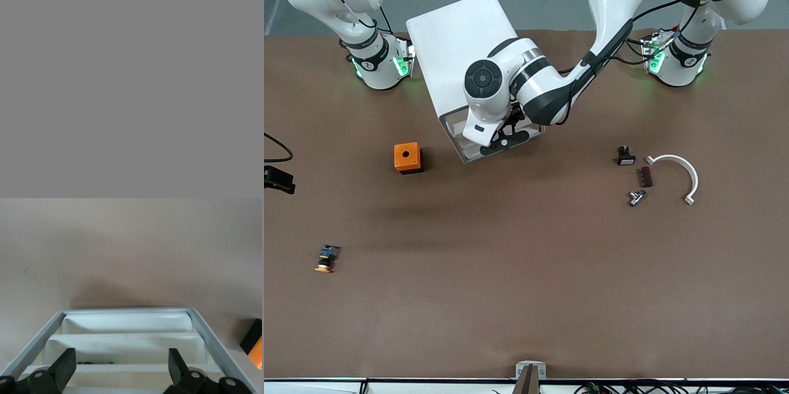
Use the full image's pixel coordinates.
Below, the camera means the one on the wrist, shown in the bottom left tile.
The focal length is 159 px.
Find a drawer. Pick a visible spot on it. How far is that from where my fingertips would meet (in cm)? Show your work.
Where the fingertips would meet: pixel (122, 357), depth: about 16.4 cm
Drawer: pixel (127, 322), depth: about 32.4 cm
Ahead = object depth - fingertip depth = 32.4 - 16.4 = 16.0 cm
Right of the fingertips: about 0.0 cm
Down from the fingertips: about -1.1 cm
Distance = sqrt(ahead^2 + right^2 + down^2) = sqrt(16.0^2 + 0.0^2 + (-1.1)^2) = 16.0 cm
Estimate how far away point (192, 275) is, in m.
0.30
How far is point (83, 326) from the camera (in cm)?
33.0
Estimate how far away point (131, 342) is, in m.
0.26
